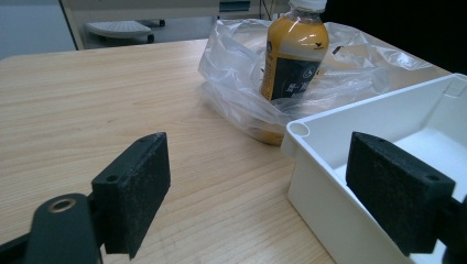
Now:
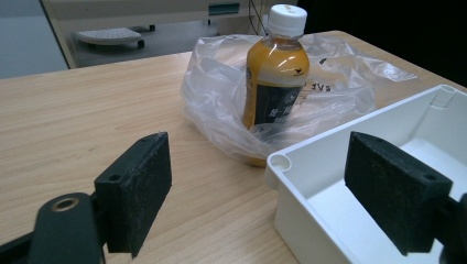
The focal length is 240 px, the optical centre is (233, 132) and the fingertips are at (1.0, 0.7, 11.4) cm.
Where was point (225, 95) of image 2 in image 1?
[243, 71]
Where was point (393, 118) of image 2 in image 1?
[408, 102]
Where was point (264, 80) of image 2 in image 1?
[285, 53]
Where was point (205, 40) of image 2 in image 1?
[223, 21]
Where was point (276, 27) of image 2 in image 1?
[298, 0]
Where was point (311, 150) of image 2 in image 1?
[328, 122]
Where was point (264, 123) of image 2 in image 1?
[282, 98]
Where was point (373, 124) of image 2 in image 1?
[388, 106]
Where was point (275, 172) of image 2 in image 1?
[295, 137]
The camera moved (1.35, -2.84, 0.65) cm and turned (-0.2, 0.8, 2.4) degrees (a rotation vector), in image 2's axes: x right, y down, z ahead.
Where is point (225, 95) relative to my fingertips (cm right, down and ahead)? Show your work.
Match in image 1: (243, 71)
Lens distortion: small
With the camera's turn undone = (243, 71) rotated by (0.2, -0.8, -2.4) degrees = (237, 70)
Disparity in y = 70 - 95 = -25 px
Pixels from centre = 70 - 132 = -62 px
Depth = (focal length * move down - pixels from centre * move ahead) / disparity = (240 * (-2.84) - (-62) * 0.65) / (-25) = (-681.6 - (-40.3)) / (-25) = -641.3 / (-25) = 25.7 cm
Right of the camera = (x - centre x) * depth / focal length = (225 - 233) * 25.7 / 240 = -0.9 cm
Down from the camera = (y - centre y) * depth / focal length = (95 - 132) * 25.7 / 240 = -4.0 cm
Offset = (right, down, depth) - fingertips = (-0.9, -4.0, 25.7) - (1.0, 0.7, 11.4) = (-1.9, -4.7, 14.3) cm
Between the fingers? no
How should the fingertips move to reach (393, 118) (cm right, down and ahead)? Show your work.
Match in image 1: (408, 102)
Lens distortion: small
With the camera's turn undone = (408, 102) rotated by (0.2, -0.8, -2.4) degrees = (402, 94)
Disparity in y = 94 - 118 = -24 px
Pixels from centre = 94 - 132 = -38 px
Depth = (focal length * move down - pixels from centre * move ahead) / disparity = (240 * (-2.84) - (-38) * 0.65) / (-24) = (-681.6 - (-24.7)) / (-24) = -656.9 / (-24) = 27.4 cm
Right of the camera ≈ 18.5 cm
Down from the camera ≈ -1.6 cm
Offset = (right, down, depth) - fingertips = (18.5, -1.6, 27.4) - (1.0, 0.7, 11.4) = (17.5, -2.3, 16.0) cm
Between the fingers? no
